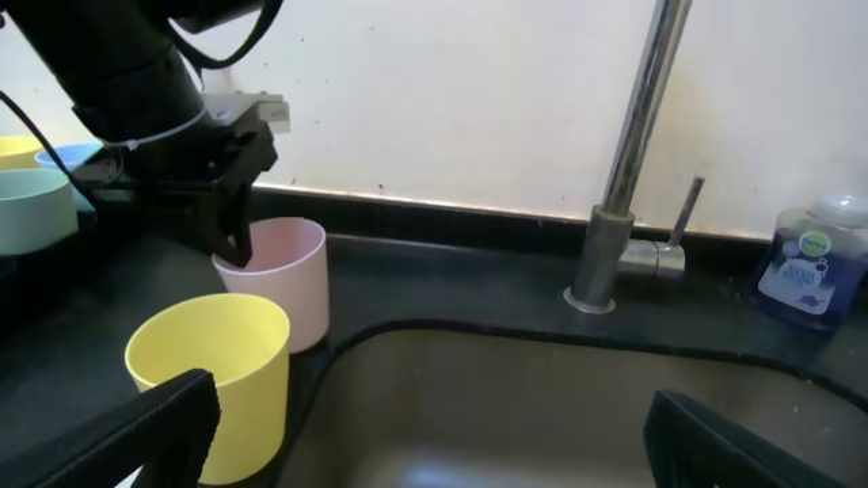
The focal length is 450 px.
Question: How far is the fingertip position from the pink cup at <282, 282>?
Answer: 21.9 cm

Question: Estimate the left/right move needed to align the gripper with the soap bottle at <811, 265>.
Answer: 32.3 cm to the right

Question: Do we move right or left to line up with the tap at <627, 176>?
Answer: right

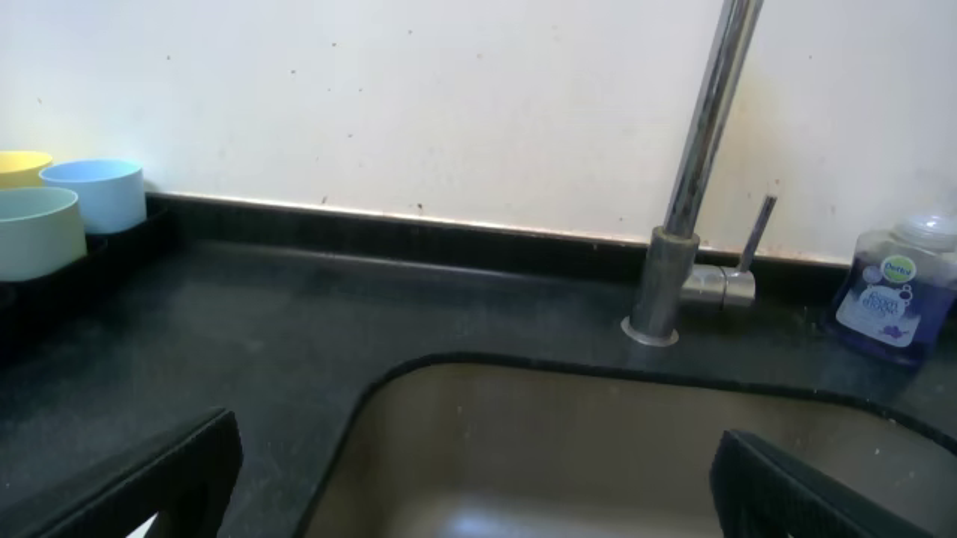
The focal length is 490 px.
Question: How far is the fingertip position from the soap bottle?
Answer: 43.3 cm

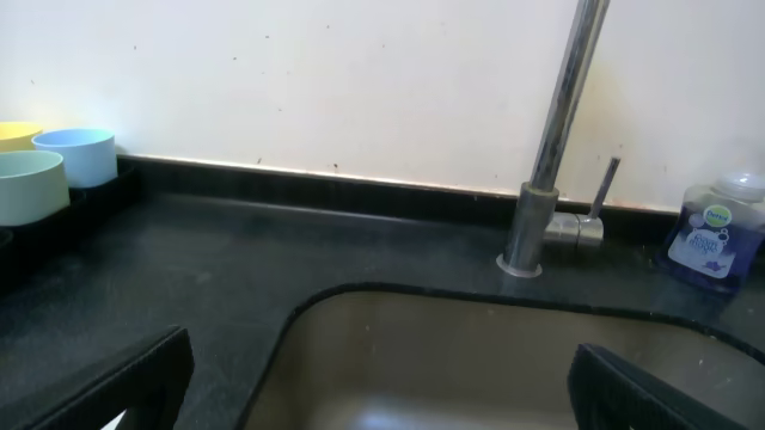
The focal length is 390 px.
Question: How far is the fingertip position from the soap bottle at <715, 233>?
Answer: 43.2 cm

